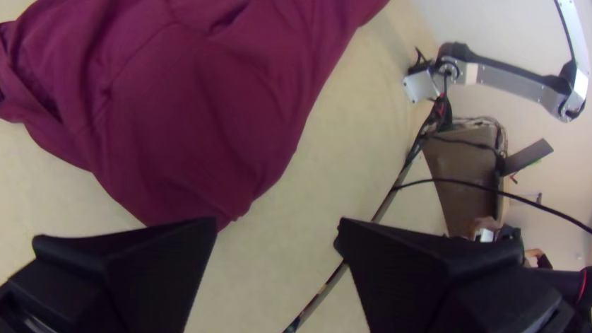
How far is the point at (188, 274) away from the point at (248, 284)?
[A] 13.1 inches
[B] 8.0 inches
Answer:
B
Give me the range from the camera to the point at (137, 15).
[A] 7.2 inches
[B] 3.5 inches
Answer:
A
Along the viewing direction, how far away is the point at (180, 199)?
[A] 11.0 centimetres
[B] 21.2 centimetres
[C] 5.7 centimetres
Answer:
B
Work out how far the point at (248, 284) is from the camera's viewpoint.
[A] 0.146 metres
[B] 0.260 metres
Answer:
B
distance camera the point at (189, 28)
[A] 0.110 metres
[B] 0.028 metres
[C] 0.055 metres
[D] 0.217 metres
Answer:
D
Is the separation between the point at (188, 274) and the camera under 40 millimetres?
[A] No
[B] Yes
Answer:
A
